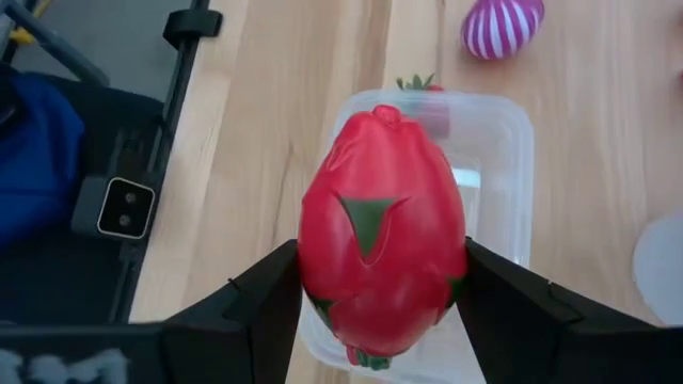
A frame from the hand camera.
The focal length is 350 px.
Need depth of point column 396, row 275 from the camera. Use inches. Answer: 3 inches
distance camera point column 607, row 236
Use inches. Answer: 9 inches
Along the camera's viewing axis, how much farther is point column 394, row 47 than point column 386, row 281 in inches? Answer: 9 inches
Estimate, in the real 3D scene, the distance from point column 607, row 236 to point column 222, row 196. Use inches. Answer: 11 inches
Under 20 inches from the camera, point column 327, row 126? (Y/N) Answer: Y
distance from camera to point column 222, row 196 in inches? Answer: 11 inches
